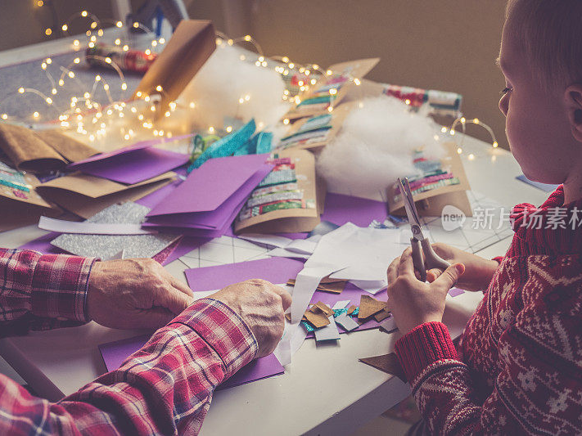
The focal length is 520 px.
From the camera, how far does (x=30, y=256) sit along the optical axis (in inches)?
27.5

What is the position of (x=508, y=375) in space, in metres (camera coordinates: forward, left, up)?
(0.51, -0.21, -0.15)

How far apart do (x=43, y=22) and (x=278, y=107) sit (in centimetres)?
287

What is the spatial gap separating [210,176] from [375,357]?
1.55 ft

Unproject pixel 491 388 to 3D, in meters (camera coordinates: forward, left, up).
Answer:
(0.60, -0.23, -0.19)

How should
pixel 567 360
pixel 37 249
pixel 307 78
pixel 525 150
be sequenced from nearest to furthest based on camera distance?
pixel 567 360 < pixel 525 150 < pixel 37 249 < pixel 307 78

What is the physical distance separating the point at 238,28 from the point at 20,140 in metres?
2.08

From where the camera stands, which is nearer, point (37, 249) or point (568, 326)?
point (568, 326)

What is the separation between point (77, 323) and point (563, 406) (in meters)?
0.56

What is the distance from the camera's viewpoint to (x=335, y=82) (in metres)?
1.23

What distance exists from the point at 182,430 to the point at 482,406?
1.02ft

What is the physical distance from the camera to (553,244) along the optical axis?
0.52 meters

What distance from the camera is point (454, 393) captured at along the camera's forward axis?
570 millimetres

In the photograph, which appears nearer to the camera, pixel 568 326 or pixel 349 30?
pixel 568 326

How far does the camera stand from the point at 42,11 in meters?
3.42

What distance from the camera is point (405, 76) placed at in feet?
6.86

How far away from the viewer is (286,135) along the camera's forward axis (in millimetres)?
1117

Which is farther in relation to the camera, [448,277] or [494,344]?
[448,277]

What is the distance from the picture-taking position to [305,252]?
2.67 ft

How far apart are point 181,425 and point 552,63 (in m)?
0.50

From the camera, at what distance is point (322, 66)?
8.12 feet

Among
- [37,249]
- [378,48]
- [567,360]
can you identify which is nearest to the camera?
[567,360]

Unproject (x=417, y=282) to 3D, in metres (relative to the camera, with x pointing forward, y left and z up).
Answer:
(0.68, -0.16, -0.08)
